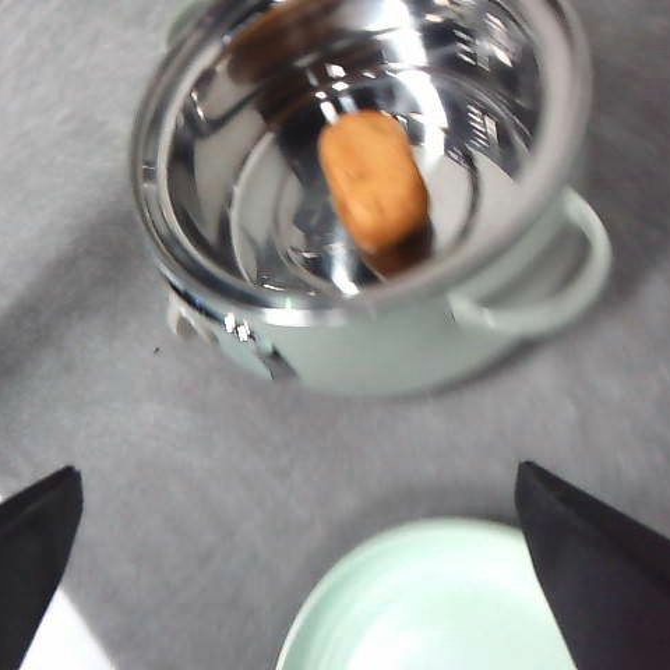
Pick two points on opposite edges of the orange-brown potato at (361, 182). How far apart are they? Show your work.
True size ≈ 4.9 cm
Edges: (331, 194), (415, 163)
Apparent size = √((415 - 331)² + (194 - 163)²) = 90 px
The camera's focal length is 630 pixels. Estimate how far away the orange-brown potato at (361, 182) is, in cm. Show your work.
Distance = focal length · true size / apparent size = 630 · 4.9 / 90 = 34.3 cm
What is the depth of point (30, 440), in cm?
47.0
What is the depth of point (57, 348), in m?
0.494
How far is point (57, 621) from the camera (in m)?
0.410
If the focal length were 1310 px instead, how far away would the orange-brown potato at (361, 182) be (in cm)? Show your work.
Distance = focal length · true size / apparent size = 1310 · 4.9 / 90 = 71.3 cm
